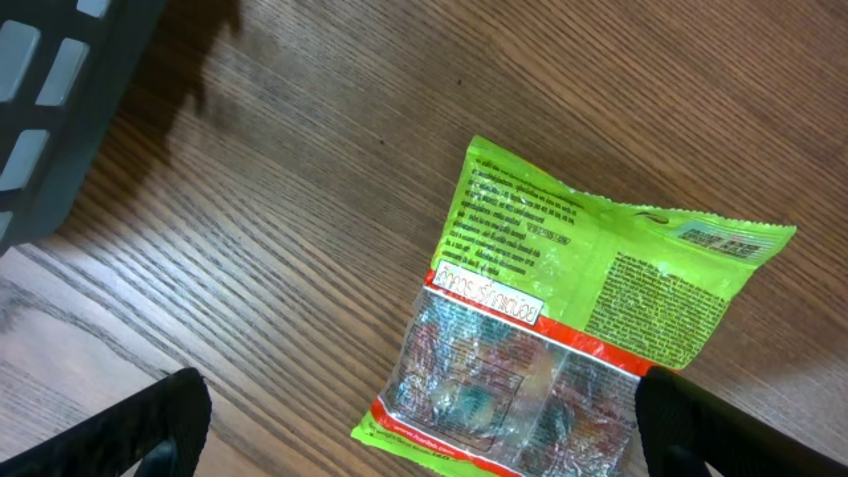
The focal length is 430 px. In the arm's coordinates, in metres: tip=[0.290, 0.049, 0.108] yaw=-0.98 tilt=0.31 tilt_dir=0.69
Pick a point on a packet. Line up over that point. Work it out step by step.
Packet: at (581, 284)
Spot straight below the gripper: (431, 280)
Error right in the picture ≈ 0.065 m
Error up in the picture ≈ 0.002 m
Picture right, in the arm's axes = (cos(yaw), sin(yaw)) = (cos(-0.98), sin(-0.98)) = (0.557, -0.830)
Picture up, in the arm's axes = (-sin(yaw), cos(yaw)) = (0.830, 0.557)
Move = error right × picture right + error up × picture up = 0.065 × (0.557, -0.830) + 0.002 × (0.830, 0.557) = (0.038, -0.053) m
Goal = tip + move = (0.290, 0.049) + (0.038, -0.053) = (0.328, -0.004) m
Distance to move = √(0.038² + (-0.053)²) = 0.065 m
Lined up to begin with (within 0.02 m)? 0.065 ≥ 0.02, so no
